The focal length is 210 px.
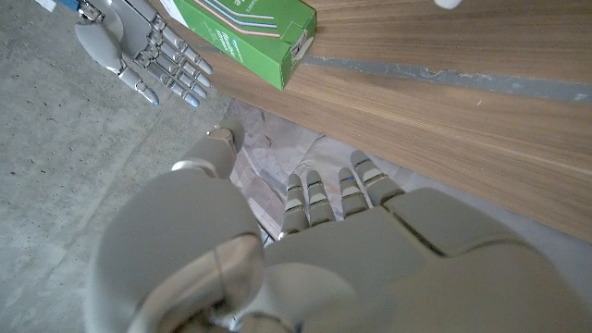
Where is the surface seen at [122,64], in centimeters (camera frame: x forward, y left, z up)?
(31.2, 25.7, 15.0)

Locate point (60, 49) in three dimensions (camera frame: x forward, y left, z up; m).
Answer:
(0.583, 0.654, 0.319)

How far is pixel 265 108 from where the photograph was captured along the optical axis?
0.711m

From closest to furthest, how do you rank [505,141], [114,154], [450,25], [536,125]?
[450,25]
[536,125]
[505,141]
[114,154]

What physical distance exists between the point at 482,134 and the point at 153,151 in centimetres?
98.5

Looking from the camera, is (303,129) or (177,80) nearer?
(177,80)

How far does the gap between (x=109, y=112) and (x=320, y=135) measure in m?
0.721

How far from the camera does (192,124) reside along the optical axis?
0.907 metres

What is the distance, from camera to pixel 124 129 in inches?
29.46

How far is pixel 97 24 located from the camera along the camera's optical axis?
11.41 inches

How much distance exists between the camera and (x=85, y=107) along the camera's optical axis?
660mm

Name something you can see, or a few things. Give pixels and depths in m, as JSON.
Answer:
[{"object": "box", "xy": [247, 33], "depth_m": 0.233}]

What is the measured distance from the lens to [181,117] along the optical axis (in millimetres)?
866

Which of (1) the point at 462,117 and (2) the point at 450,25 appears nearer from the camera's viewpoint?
(2) the point at 450,25

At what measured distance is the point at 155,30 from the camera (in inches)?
13.44

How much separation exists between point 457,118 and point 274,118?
540mm

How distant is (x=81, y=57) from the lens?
61.7 centimetres

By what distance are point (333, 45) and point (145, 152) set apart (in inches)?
33.25
